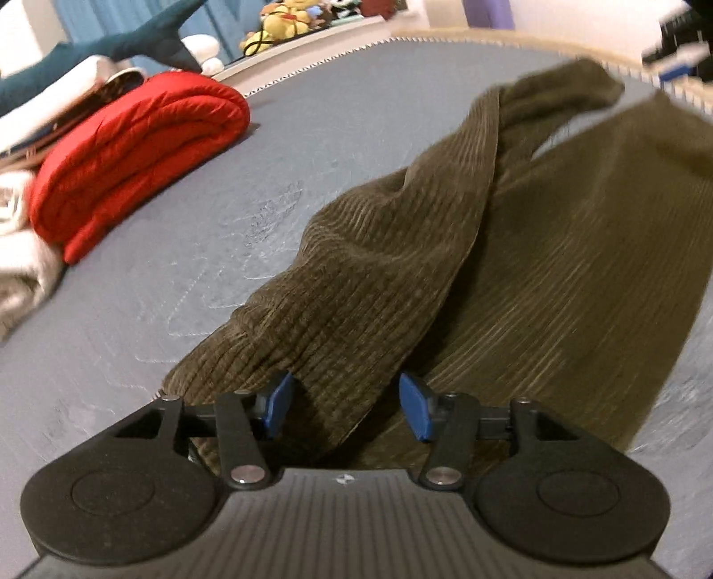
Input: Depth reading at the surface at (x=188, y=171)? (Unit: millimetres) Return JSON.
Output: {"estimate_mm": 639}
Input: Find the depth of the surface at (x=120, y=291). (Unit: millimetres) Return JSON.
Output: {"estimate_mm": 398}
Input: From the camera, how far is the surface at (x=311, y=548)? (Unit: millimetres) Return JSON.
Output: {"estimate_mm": 41}
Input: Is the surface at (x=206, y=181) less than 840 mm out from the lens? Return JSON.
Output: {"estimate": true}
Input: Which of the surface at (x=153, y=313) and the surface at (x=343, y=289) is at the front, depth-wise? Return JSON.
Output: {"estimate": "surface at (x=343, y=289)"}
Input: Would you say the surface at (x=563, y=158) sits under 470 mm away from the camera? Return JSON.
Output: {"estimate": true}
